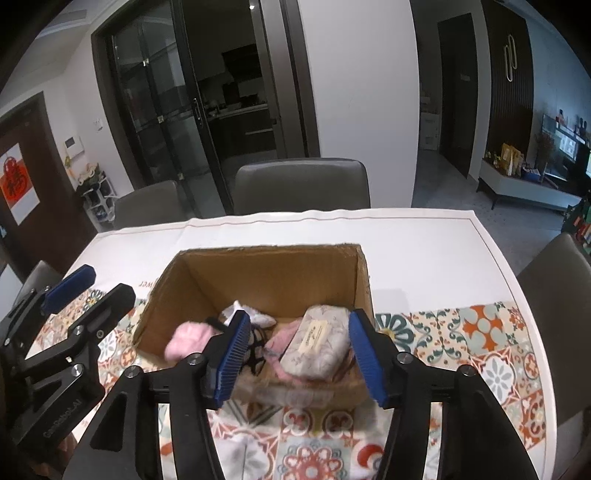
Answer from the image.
Input: Where along the depth axis is the boxed pouch located at column 317, row 349, counting from the camera?
Output: 9.6 inches
Input: camera to pixel column 142, row 173 distance pls
Output: 60.1 inches
Input: Tell me how far into the scene pixel column 416, row 366 sits, measured from the camera.
Output: 2.8 inches
Input: Which is farther away in this picture, pixel column 280, row 370 or pixel column 141, row 230?
Output: pixel column 141, row 230
